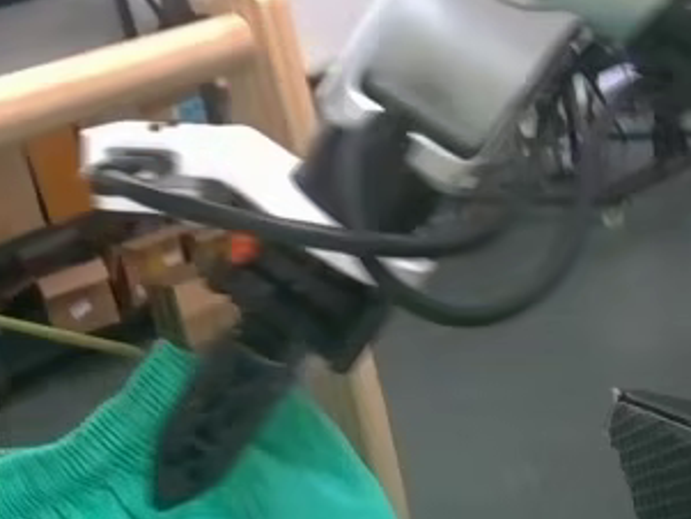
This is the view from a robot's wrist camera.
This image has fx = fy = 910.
If I'm looking through this camera, how far away is the spot at pixel (441,115)?
A) 7.9 centimetres B) 27.8 centimetres C) 14.9 centimetres D) 4.2 centimetres
-> B
what depth is the spot at pixel (219,359) at
A) 54.2 centimetres B) 29.7 centimetres
-> B
Quick one: the spot at pixel (634,403) nearer the lens than the spot at pixel (340,329)?
A) Yes B) No
-> A
